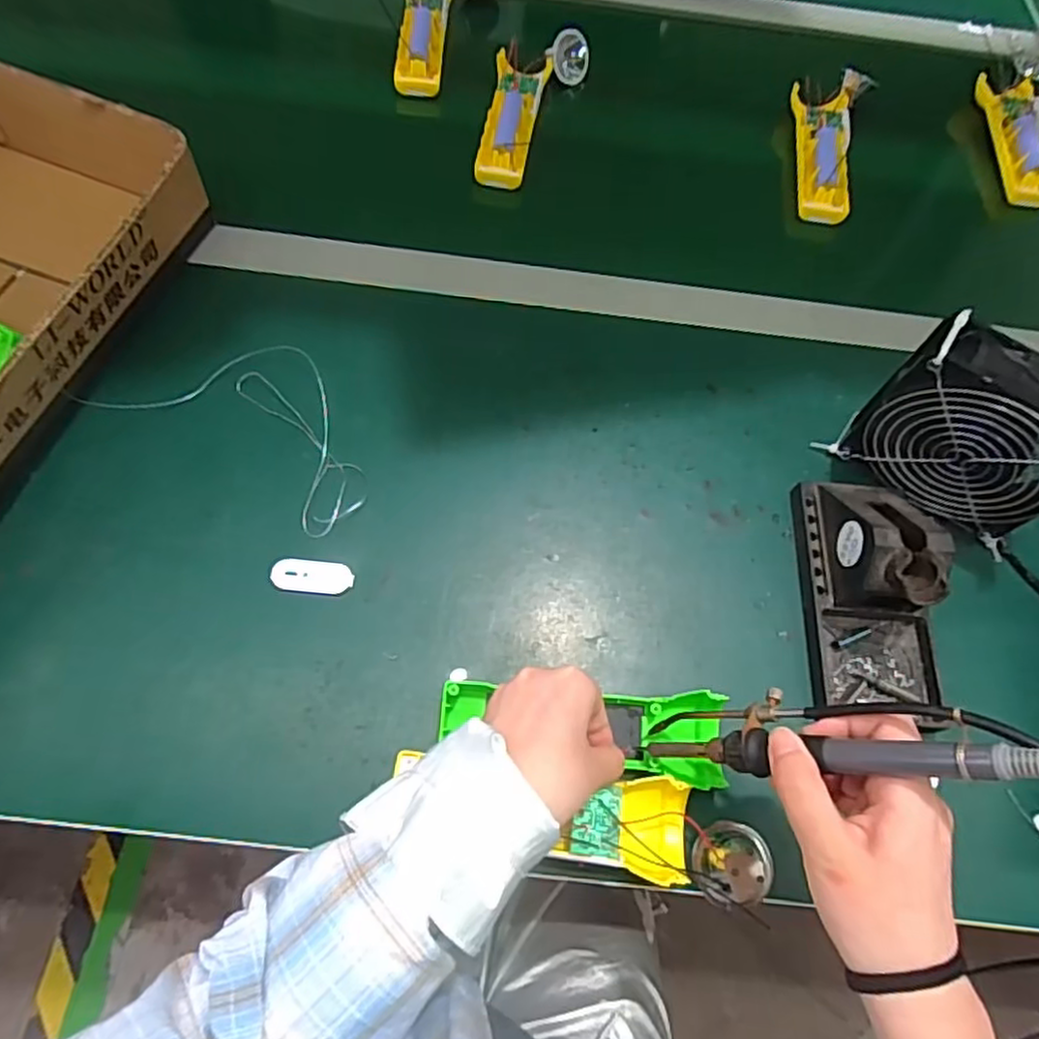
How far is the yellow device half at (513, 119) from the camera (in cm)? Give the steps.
Edge pixels: (509, 50), (481, 186)
Real size ≈ 12.6 cm
Size in the image = sqrt((509 - 481)^2 + (186 - 50)^2) = 139 px
Focal length ≈ 680 px
Distance from the camera = focal length * real size / size in the image = 680 * 12.6 / 139 = 61.6 cm
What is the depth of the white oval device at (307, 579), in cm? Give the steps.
Edge pixels: (269, 573), (354, 582)
Real size ≈ 5.3 cm
Size in the image = sqrt((354 - 269)^2 + (582 - 573)^2) = 85 px
Distance from the camera = focal length * real size / size in the image = 680 * 5.3 / 85 = 42.4 cm
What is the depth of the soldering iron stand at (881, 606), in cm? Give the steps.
Edge pixels: (872, 486), (872, 702)
Real size ≈ 13.1 cm
Size in the image = 702 - 486 = 216 px
Distance from the camera = focal length * real size / size in the image = 680 * 13.1 / 216 = 41.2 cm
